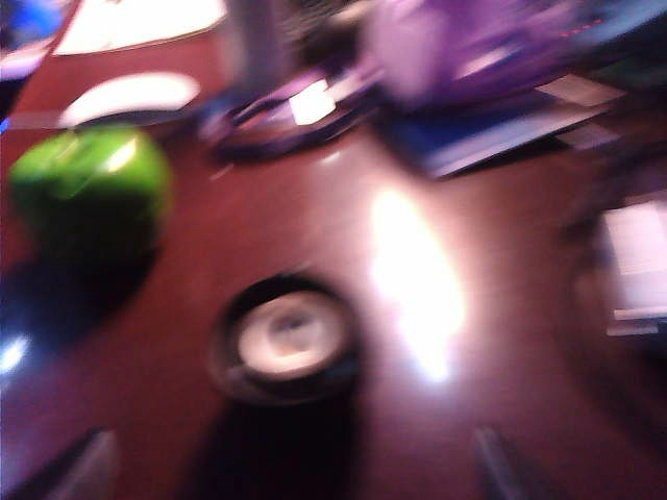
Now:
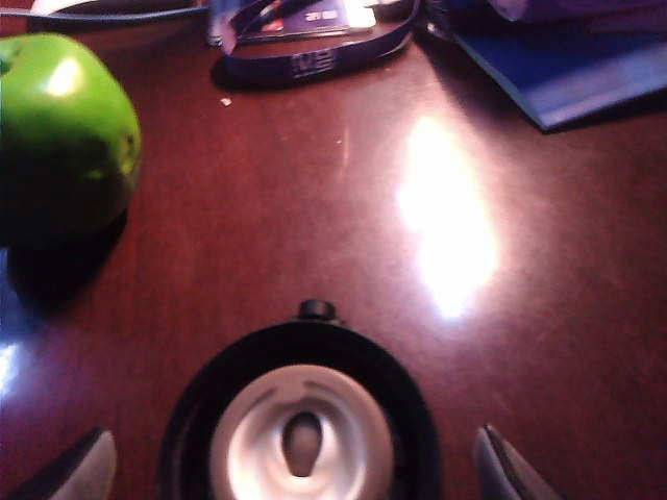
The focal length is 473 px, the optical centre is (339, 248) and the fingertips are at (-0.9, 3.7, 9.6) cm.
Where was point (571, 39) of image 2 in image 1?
[459, 119]
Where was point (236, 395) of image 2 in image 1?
[252, 315]
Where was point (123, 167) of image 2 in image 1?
[157, 213]
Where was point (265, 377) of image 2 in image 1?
[268, 304]
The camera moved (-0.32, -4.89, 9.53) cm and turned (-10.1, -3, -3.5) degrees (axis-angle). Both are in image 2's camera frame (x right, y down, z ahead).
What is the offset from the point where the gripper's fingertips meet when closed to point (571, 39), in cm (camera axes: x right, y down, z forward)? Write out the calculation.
In image 1: (459, 119)
Lens distortion: small
Without the rotation = (459, 119) rotated by (10.1, 3, 3.5) degrees = (506, 30)
Parallax in x = 506 - 571 = -65 px
Pixels from centre = 506 - 339 = 167 px
Depth = (focal length * move right - pixels from centre * move ahead) / parallax = (473 * (-0.32) - 167 * 9.53) / (-65) = (-151.36 - 1591.51) / (-65) = -1742.87 / (-65) = 26.8 cm
Right of the camera = (x - centre x) * depth / focal length = (571 - 339) * 26.8 / 473 = 13.1 cm
Down from the camera = (y - centre y) * depth / focal length = (39 - 248) * 26.8 / 473 = -11.8 cm
From the fingertips = (right, down, depth) - fingertips = (13.1, -11.8, 26.8) - (-0.9, 3.7, 9.6) = (14.0, -15.5, 17.2) cm
Is that point where the fingertips would close? no
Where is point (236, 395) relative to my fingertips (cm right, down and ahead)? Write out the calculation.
In image 1: (252, 315)
Lens distortion: small
Without the rotation = (252, 315) rotated by (10.1, 3, 3.5) degrees = (277, 226)
Parallax in y = 226 - 395 = -169 px
Pixels from centre = 226 - 248 = -22 px
Depth = (focal length * move down - pixels from centre * move ahead) / parallax = (473 * (-4.89) - (-22) * 9.53) / (-169) = (-2312.97 - (-209.66)) / (-169) = -2103.31 / (-169) = 12.4 cm
Right of the camera = (x - centre x) * depth / focal length = (236 - 339) * 12.4 / 473 = -2.7 cm
Down from the camera = (y - centre y) * depth / focal length = (395 - 248) * 12.4 / 473 = 3.9 cm
From the fingertips = (right, down, depth) - fingertips = (-2.7, 3.9, 12.4) - (-0.9, 3.7, 9.6) = (-1.8, 0.2, 2.8) cm
Is that point where the fingertips would close? no
